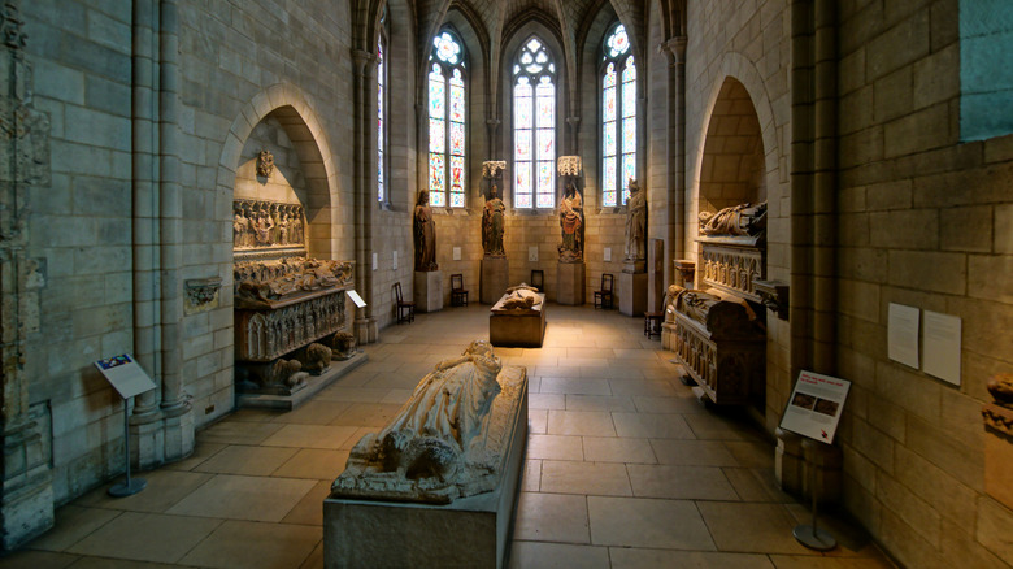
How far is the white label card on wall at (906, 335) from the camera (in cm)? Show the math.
Opposite edges: (904, 305), (903, 364)
Real size ~ 34.9 cm
Size in pixels = sqrt((904 - 903)**2 + (364 - 305)**2) = 59 px
Focal length ~ 560 px
Distance = focal length * real size / size in pixels = 560 * 34.9 / 59 = 331.3 cm
